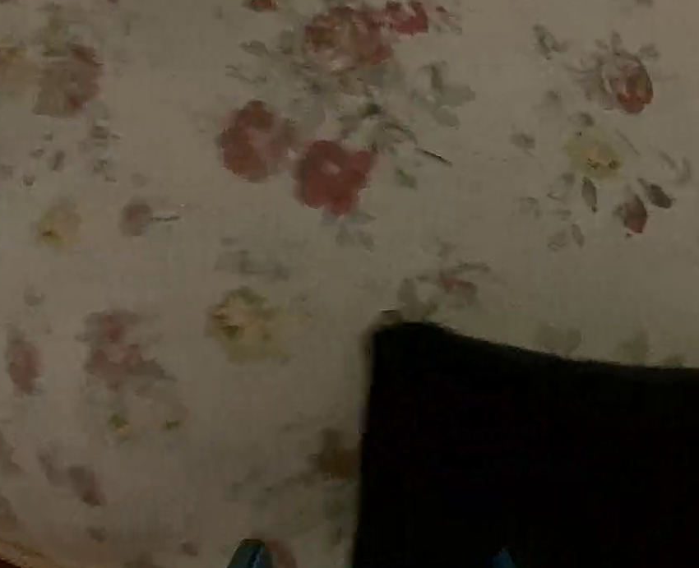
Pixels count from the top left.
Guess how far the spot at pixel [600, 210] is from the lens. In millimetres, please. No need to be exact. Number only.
102
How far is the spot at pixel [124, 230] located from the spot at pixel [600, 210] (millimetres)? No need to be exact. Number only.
134
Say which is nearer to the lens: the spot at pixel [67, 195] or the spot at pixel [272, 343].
spot at pixel [272, 343]
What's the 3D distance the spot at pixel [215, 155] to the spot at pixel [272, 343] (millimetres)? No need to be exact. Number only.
56
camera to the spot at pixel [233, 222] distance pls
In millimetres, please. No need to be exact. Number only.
135
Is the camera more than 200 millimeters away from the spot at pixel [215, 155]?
no
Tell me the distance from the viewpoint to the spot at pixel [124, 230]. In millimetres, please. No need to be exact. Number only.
150
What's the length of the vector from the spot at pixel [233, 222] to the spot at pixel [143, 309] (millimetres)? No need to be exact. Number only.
41
